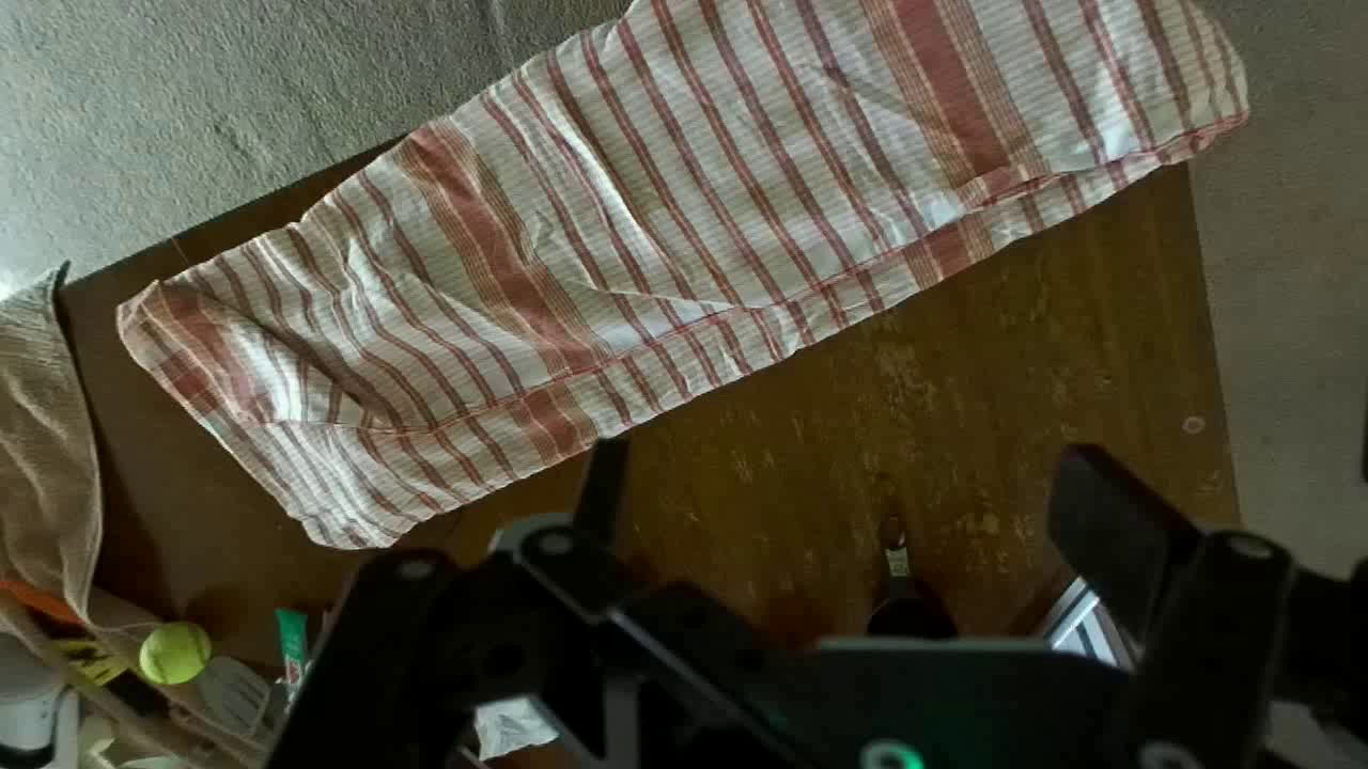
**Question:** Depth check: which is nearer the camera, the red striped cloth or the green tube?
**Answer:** red striped cloth

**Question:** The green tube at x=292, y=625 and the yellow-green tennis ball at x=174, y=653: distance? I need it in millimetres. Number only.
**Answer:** 132

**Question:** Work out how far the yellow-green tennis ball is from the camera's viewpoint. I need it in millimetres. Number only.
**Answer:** 841

